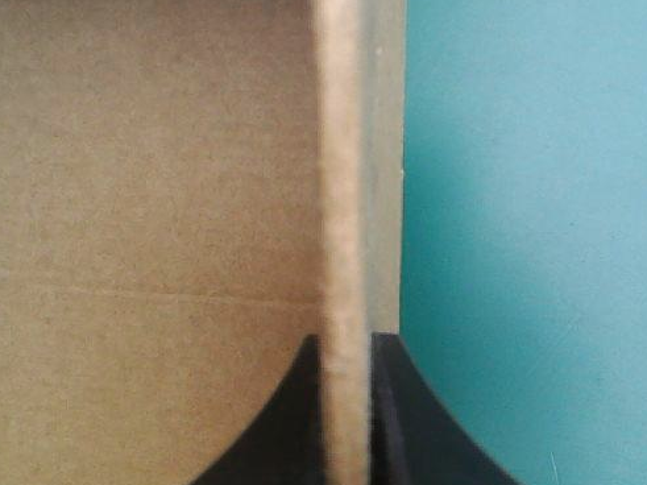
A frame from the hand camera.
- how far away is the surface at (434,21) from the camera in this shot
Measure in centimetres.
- 27.7 centimetres from the camera.
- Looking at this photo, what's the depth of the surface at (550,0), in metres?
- It's roughly 0.264 metres from the lens.
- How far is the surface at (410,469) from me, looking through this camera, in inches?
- 3.0 inches or so.
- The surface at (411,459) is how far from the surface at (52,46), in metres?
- It's about 0.138 metres.
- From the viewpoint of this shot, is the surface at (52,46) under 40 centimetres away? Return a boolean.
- True
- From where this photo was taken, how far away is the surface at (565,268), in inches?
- The camera is 10.2 inches from the surface at (565,268).
